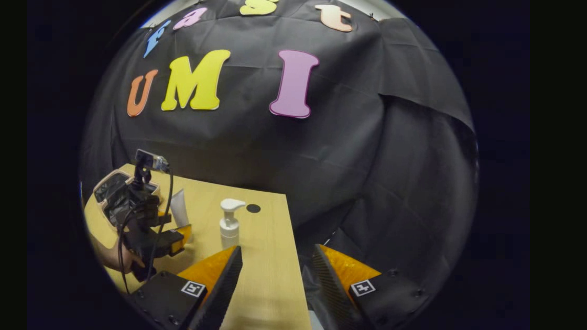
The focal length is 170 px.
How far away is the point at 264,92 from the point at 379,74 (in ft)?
1.987

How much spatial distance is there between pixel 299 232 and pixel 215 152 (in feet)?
2.210

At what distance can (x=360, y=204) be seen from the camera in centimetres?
86.4

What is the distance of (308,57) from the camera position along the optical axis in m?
0.606

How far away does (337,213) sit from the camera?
90.1cm

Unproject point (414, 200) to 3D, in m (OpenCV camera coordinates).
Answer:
(0.505, 0.139, 0.567)

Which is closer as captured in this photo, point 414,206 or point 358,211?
point 414,206

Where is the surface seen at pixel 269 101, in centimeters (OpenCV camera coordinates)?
(-9.0, -29.7, 65.5)

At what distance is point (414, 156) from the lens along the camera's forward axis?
60.2 cm

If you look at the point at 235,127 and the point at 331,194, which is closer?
the point at 235,127

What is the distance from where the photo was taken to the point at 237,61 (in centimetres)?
58.4

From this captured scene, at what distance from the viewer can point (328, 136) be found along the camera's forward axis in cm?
75.3

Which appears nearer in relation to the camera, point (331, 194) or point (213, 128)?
point (213, 128)

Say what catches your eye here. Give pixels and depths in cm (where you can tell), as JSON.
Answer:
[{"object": "open tan suitcase", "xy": [109, 185]}, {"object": "light wooden table", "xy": [268, 254], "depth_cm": 42.8}, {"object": "white pump bottle", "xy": [229, 224], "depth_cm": 34.3}, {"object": "white tube", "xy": [180, 206], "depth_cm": 34.4}]

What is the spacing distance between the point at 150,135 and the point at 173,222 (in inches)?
22.02

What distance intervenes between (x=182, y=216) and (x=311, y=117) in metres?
0.623

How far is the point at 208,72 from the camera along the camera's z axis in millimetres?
588

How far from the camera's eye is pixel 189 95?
2.014ft
